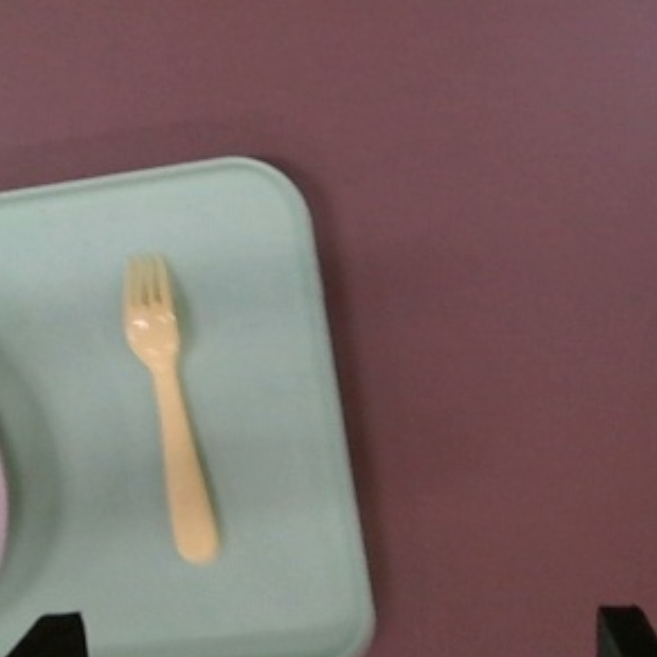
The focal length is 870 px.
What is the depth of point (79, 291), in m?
0.42
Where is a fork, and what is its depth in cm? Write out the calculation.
Position in the image: (154, 334)
Endpoints: (138, 258), (196, 563)
Apparent size = √((196 - 138)² + (563 - 258)²) = 310 px
Physical size ≈ 15.7 cm
Distance from the camera = focal length · physical size / apparent size = 870 · 15.7 / 310 = 44.1 cm
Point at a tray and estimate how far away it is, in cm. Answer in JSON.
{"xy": [3, 277], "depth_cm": 42.5}
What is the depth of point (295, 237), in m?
0.41
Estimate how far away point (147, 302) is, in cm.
41.5
